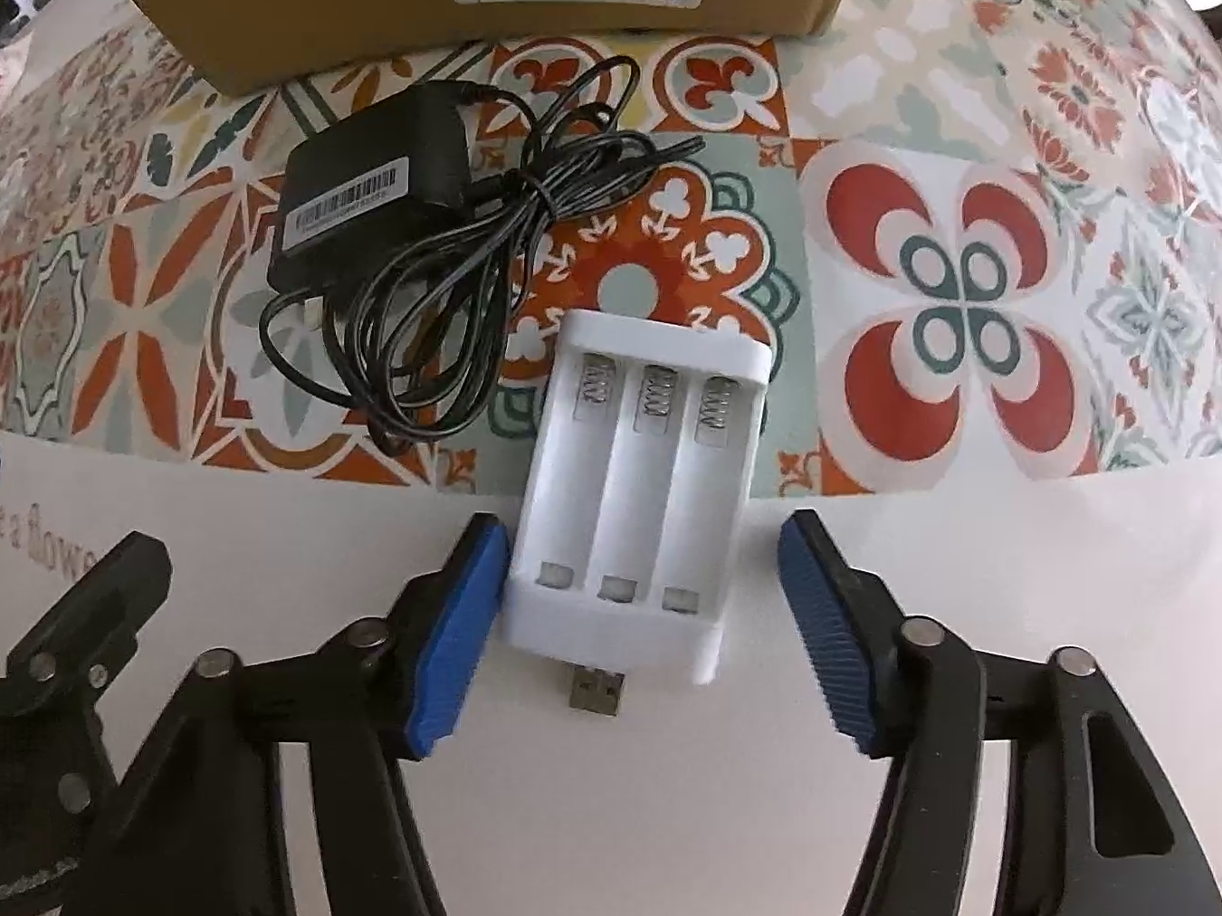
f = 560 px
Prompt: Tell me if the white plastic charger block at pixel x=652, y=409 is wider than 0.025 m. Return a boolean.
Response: True

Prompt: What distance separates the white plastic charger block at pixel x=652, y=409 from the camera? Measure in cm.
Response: 12.3 cm

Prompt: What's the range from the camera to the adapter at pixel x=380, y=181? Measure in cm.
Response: 11.1 cm

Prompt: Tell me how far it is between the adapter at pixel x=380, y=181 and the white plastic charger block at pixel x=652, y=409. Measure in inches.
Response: 3.2 in

